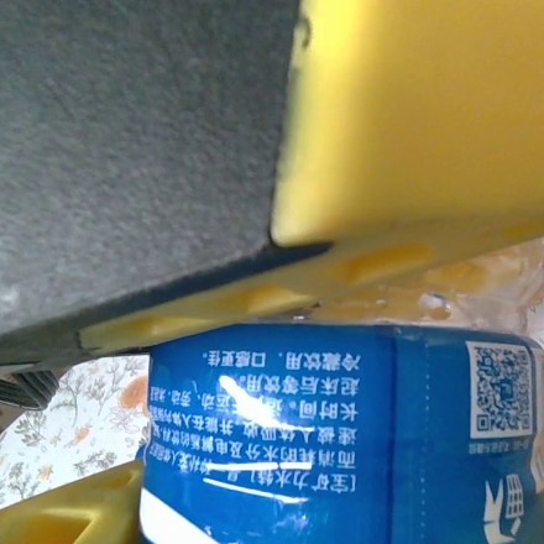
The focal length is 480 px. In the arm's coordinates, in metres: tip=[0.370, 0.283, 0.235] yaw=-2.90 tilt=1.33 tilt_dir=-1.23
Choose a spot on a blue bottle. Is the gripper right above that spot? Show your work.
Blue bottle: at (339, 470)
Spot straight below the gripper: (336, 480)
Error right in the picture ≈ 0.015 m
Error up in the picture ≈ -0.021 m (as if seen from straight overhead; perspective puts the point's pixel above the landing spot)
Picture right, in the arm's axes = (cos(yaw), sin(yaw)) = (cos(-2.90), sin(-2.90)) = (-0.971, -0.239)
Picture up, in the arm's axes = (-sin(yaw), cos(yaw)) = (0.239, -0.971)
Move = error right * picture right + error up * picture up = 0.015 * (-0.971, -0.239) + (-0.021) * (0.239, -0.971) = (-0.020, 0.017) m
Target = tip + move = (0.370, 0.283) + (-0.020, 0.017) = (0.350, 0.300) m
Distance to move = sqrt((-0.020)^2 + 0.017^2) = 0.026 m
Lined up (within 0.02 m)? 0.026 >= 0.02, so no
